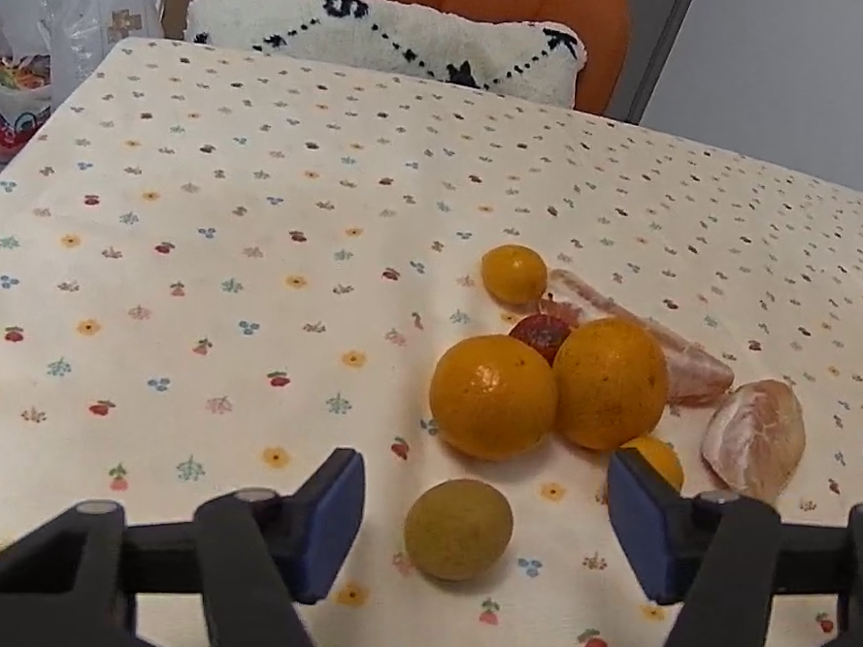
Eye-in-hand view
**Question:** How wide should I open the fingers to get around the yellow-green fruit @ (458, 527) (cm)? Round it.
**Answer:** ~3cm

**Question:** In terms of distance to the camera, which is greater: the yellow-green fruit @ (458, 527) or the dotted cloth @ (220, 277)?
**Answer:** the dotted cloth

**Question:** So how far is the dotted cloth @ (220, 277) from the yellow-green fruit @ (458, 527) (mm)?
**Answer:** ~135mm

